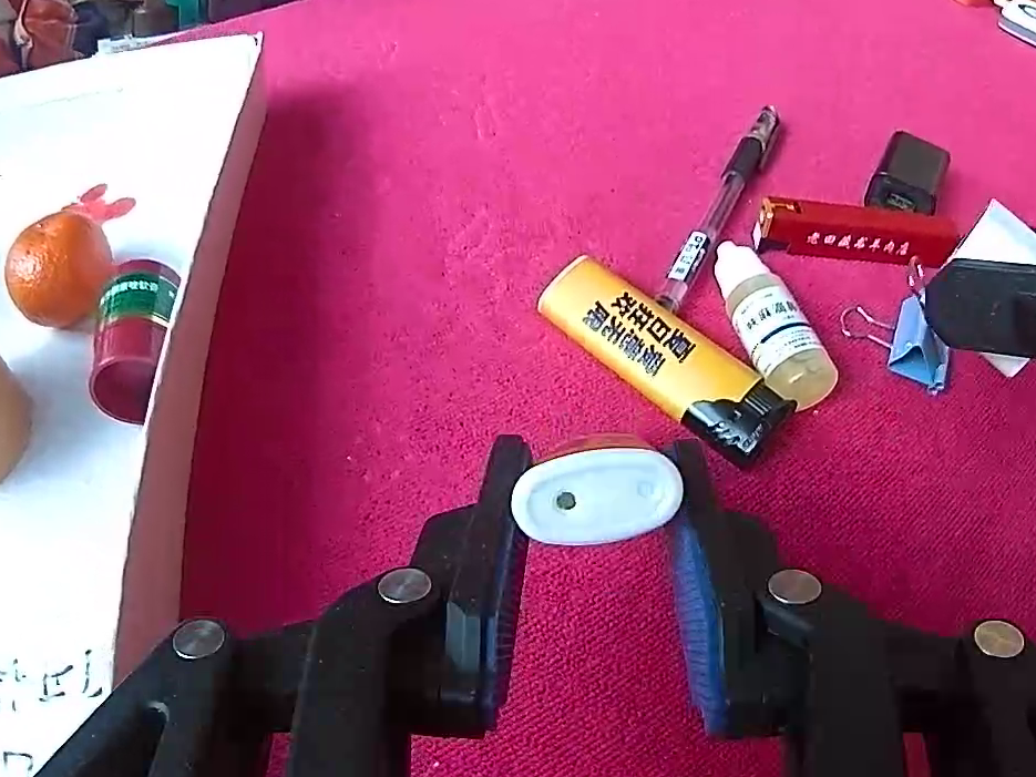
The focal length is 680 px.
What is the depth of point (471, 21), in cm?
36.1
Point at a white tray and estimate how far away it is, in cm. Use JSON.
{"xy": [204, 283], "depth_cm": 17.6}
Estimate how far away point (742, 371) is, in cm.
18.2
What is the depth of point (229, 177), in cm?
20.4
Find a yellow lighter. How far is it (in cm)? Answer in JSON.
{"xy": [648, 343], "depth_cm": 18.7}
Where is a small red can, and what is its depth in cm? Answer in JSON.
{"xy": [132, 327], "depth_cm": 15.3}
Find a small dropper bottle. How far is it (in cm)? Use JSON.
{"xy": [775, 327], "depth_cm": 18.8}
